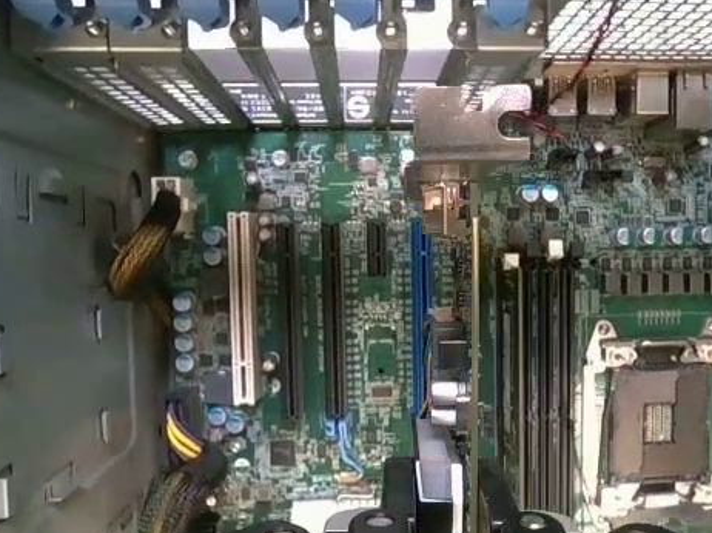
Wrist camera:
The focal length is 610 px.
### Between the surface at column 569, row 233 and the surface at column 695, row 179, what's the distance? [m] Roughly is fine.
Around 0.07m, point to point.

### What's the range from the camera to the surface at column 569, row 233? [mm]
The surface at column 569, row 233 sits about 282mm away.

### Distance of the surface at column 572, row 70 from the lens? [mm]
Its depth is about 252mm.

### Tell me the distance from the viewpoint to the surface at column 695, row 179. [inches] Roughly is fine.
11in from the camera.

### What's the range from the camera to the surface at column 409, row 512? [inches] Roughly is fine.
Estimated at 5in.

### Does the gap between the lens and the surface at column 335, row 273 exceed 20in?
no

